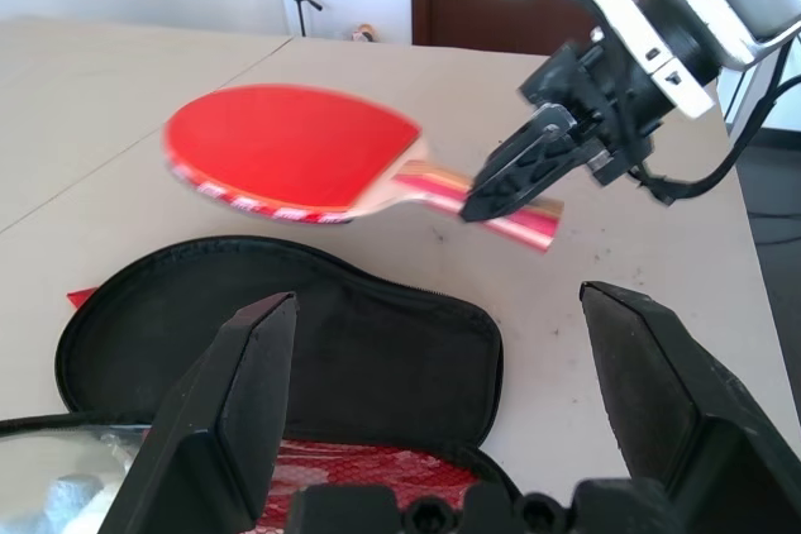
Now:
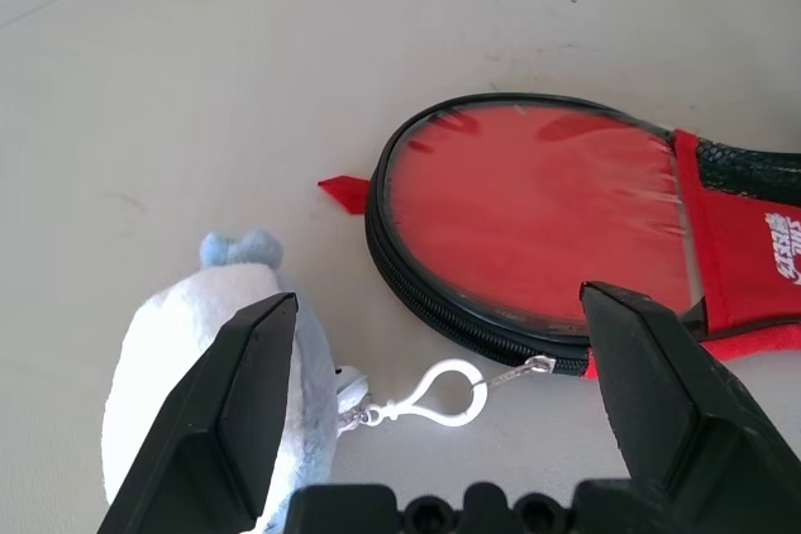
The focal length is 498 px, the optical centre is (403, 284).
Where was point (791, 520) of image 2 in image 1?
on the gripper
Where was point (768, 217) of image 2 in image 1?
hidden
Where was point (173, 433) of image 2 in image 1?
on the gripper
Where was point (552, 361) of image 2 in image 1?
hidden
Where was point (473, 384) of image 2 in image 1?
hidden
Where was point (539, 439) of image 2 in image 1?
out of view
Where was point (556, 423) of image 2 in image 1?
out of view
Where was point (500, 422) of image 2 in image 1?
out of view
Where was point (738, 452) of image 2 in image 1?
on the gripper
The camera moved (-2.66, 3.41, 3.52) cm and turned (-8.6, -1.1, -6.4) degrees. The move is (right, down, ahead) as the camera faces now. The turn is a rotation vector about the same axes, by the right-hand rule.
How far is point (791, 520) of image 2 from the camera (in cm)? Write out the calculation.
Same point in image 1: it moves with the camera, so can't triangulate
Depth by eye ~ 6.3 cm
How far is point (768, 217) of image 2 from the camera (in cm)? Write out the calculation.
Same point in image 1: hidden, so can't triangulate
Depth by eye ~ 25.7 cm
